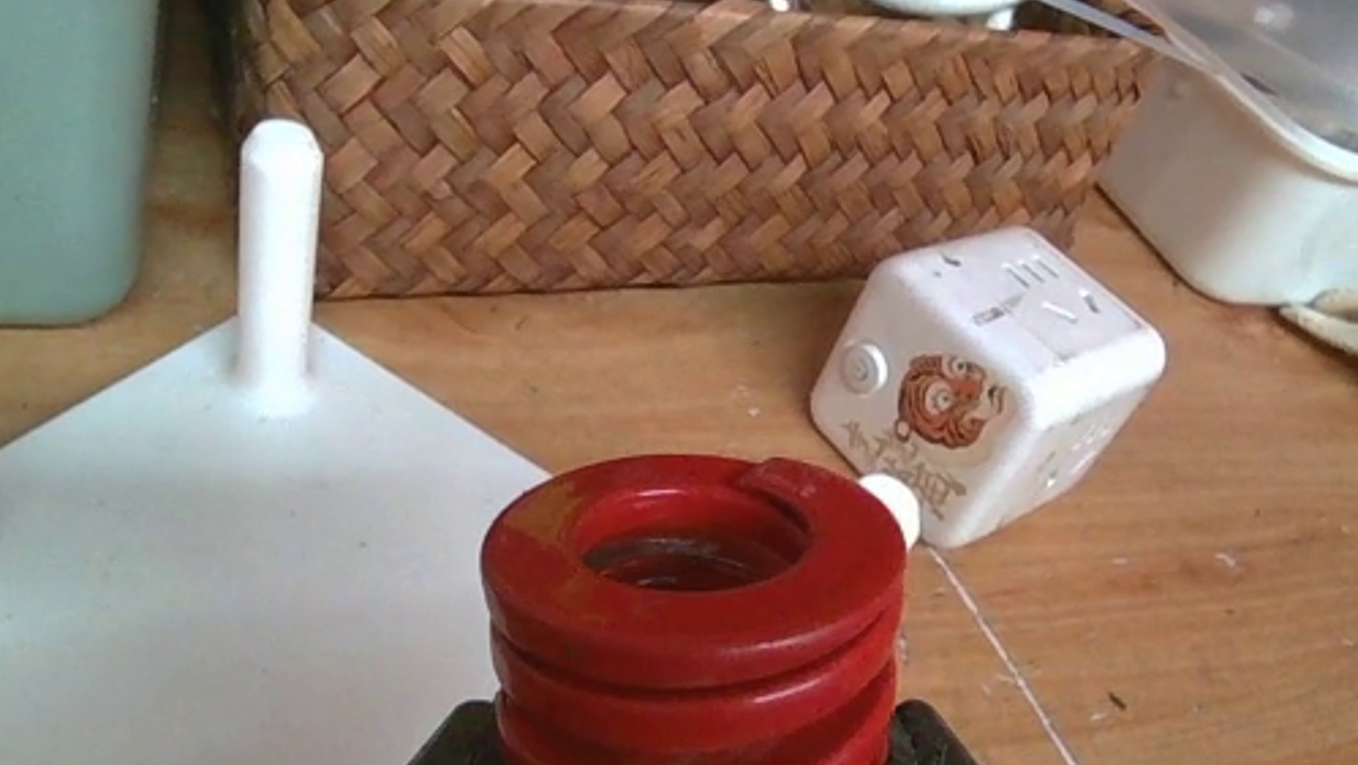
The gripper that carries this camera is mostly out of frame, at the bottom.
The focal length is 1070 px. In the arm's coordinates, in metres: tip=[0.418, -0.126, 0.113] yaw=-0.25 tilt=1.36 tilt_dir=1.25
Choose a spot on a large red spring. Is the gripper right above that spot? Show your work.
Large red spring: pixel (692, 611)
Spot straight below the gripper: (698, 753)
Error right in the image ≈ -0.010 m
Error up in the image ≈ -0.012 m (as if seen from straight overhead; perspective puts the point's pixel above the landing spot)
Image right, in the arm's axes = (cos(yaw), sin(yaw)) = (cos(-0.25), sin(-0.25)) = (0.969, -0.247)
Image up, in the arm's axes = (-sin(yaw), cos(yaw)) = (0.247, 0.969)
Move = error right · image right + error up · image up = -0.010 · (0.969, -0.247) + (-0.012) · (0.247, 0.969) = (-0.013, -0.009) m
New position = tip + move = (0.418, -0.126) + (-0.013, -0.009) = (0.405, -0.135) m
Length of the move = √((-0.013)² + (-0.009)²) = 0.016 m
Lined up (within 0.02 m)? 0.016 < 0.02, so yes
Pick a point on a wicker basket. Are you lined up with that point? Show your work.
Wicker basket: pixel (662, 134)
Spot straight below the gripper: (698, 753)
Error right in the image ≈ 0.000 m
Error up in the image ≈ 0.188 m
Image right, in the arm's axes = (cos(yaw), sin(yaw)) = (cos(-0.25), sin(-0.25)) = (0.969, -0.247)
Image up, in the arm's axes = (-sin(yaw), cos(yaw)) = (0.247, 0.969)
Move = error right · image right + error up · image up = 0.000 · (0.969, -0.247) + 0.188 · (0.247, 0.969) = (0.046, 0.182) m
New position = tip + move = (0.418, -0.126) + (0.046, 0.182) = (0.464, 0.056) m
Length of the move = √(0.046² + 0.182²) = 0.188 m
Lined up (within 0.02 m)? 0.188 ≥ 0.02, so no
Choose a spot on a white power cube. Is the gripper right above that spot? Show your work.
White power cube: pixel (983, 368)
Spot straight below the gripper: (698, 753)
Error right in the image ≈ 0.077 m
Error up in the image ≈ 0.132 m
Image right, in the arm's axes = (cos(yaw), sin(yaw)) = (cos(-0.25), sin(-0.25)) = (0.969, -0.247)
Image up, in the arm's axes = (-sin(yaw), cos(yaw)) = (0.247, 0.969)
Move = error right · image right + error up · image up = 0.077 · (0.969, -0.247) + 0.132 · (0.247, 0.969) = (0.107, 0.109) m
New position = tip + move = (0.418, -0.126) + (0.107, 0.109) = (0.525, -0.017) m
Length of the move = √(0.107² + 0.109²) = 0.153 m
Lined up (within 0.02 m)? 0.153 ≥ 0.02, so no
